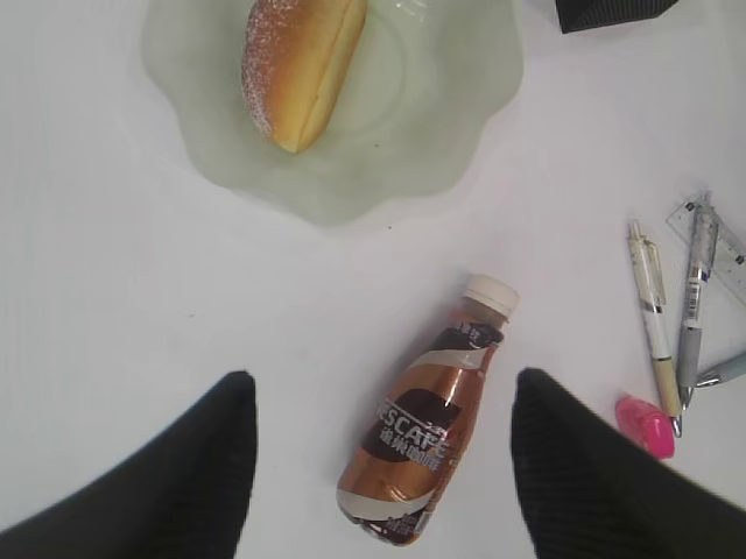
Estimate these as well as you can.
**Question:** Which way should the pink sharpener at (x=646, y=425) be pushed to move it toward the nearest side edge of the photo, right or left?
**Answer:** right

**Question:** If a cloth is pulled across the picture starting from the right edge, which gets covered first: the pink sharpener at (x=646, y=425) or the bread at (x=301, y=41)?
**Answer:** the pink sharpener

